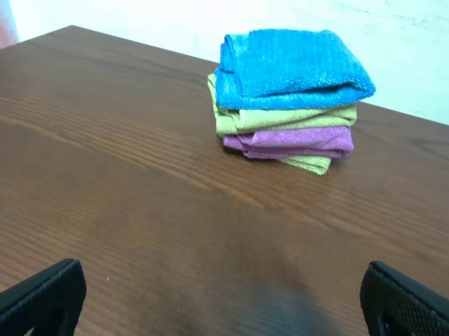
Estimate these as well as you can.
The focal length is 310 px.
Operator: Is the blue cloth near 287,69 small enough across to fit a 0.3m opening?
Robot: Yes.
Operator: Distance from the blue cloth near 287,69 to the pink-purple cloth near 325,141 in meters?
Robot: About 0.091m apart.
